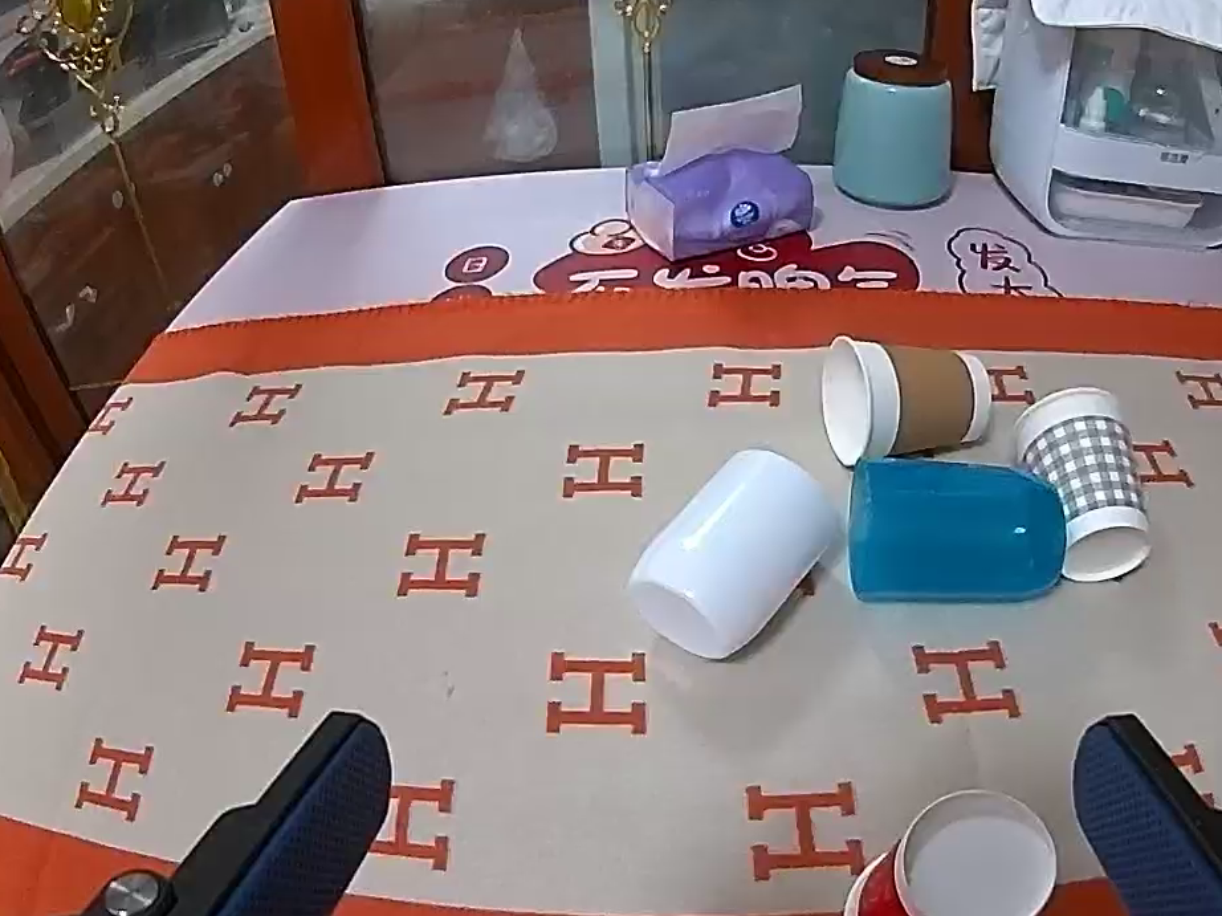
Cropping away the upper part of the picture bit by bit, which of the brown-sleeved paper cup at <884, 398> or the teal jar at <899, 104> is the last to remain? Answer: the brown-sleeved paper cup
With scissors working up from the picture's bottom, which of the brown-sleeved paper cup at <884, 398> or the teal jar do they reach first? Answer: the brown-sleeved paper cup
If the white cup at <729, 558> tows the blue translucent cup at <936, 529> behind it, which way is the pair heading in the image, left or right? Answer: left
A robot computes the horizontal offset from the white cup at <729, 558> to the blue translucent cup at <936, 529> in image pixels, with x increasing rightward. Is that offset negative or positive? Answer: positive
